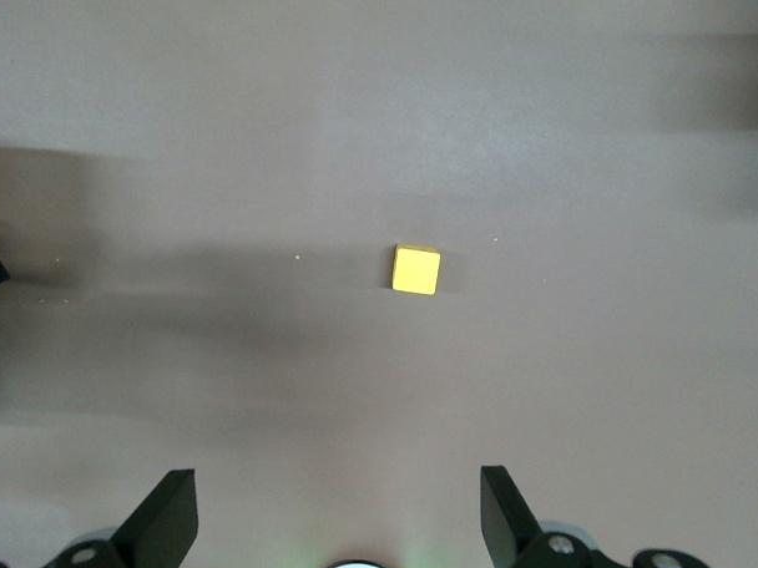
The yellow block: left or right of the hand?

right

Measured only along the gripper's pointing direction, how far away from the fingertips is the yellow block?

~40.7 cm

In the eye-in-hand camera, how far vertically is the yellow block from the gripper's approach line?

5.1 cm up

